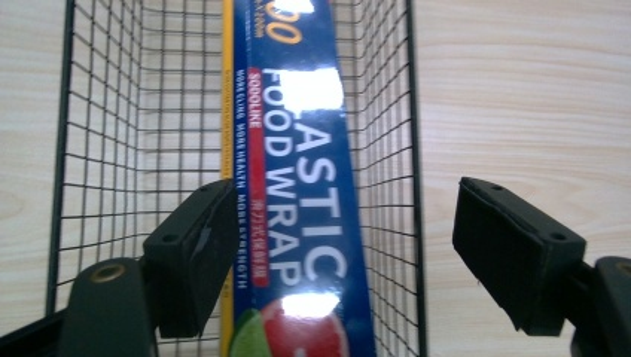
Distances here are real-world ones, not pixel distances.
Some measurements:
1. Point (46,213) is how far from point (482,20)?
327 millimetres
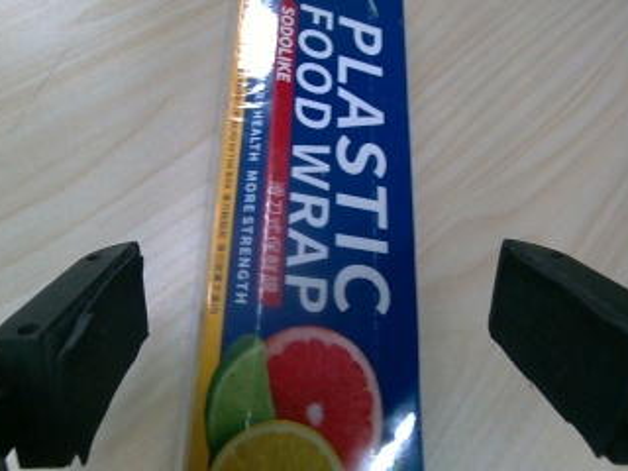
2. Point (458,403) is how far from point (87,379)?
128 millimetres
